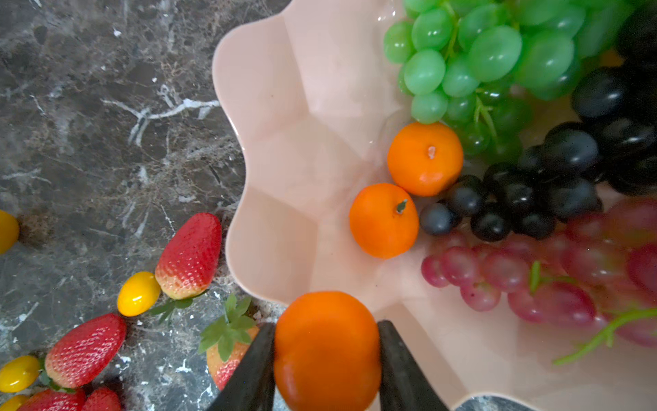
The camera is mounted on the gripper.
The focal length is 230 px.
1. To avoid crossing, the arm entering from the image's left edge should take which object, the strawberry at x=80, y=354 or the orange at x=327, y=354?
the strawberry
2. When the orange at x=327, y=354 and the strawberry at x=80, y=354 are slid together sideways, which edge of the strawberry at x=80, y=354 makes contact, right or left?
right
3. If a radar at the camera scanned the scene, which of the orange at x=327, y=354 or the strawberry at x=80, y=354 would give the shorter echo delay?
the orange
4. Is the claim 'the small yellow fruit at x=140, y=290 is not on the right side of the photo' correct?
yes
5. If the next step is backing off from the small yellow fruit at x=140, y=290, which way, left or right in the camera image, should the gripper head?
right
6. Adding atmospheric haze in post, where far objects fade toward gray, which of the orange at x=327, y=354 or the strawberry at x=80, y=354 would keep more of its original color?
the orange
